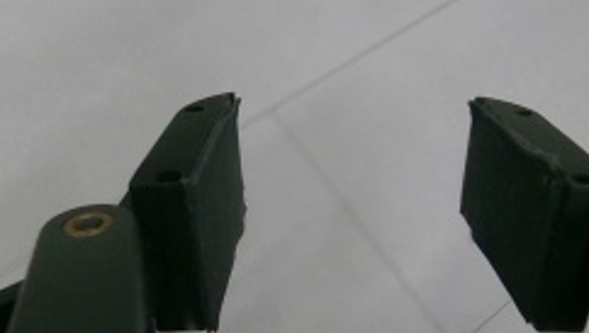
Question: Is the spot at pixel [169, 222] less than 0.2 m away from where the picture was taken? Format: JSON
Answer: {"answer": true}

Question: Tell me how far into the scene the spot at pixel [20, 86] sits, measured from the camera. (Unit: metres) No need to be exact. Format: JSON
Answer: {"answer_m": 0.17}

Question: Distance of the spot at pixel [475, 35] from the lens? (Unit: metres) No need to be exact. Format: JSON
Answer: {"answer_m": 0.19}

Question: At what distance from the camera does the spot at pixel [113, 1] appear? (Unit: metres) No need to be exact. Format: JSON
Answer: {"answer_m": 0.18}

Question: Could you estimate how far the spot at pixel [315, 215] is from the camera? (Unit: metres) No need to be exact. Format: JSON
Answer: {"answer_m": 0.16}

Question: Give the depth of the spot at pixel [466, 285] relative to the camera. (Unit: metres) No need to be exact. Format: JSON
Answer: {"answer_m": 0.16}

